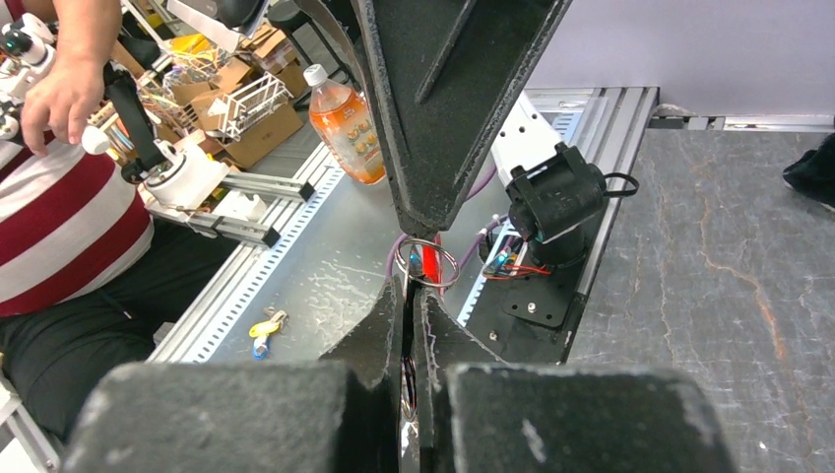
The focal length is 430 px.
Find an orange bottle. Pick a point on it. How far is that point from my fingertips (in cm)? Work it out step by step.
Where the fingertips would meet: at (410, 286), depth ≈ 15.0 cm
Orange bottle: at (340, 117), depth ≈ 62.5 cm
Forward = object depth − fingertip depth = 62.5 − 15.0 = 47.5 cm
Right of the fingertips ≈ -10.9 cm
Down from the fingertips ≈ -19.3 cm
Total distance = √(forward² + right² + down²) = √(47.5² + (-10.9)² + (-19.3)²) = 52.4 cm
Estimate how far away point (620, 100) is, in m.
0.63
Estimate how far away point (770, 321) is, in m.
0.39
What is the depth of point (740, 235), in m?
0.44
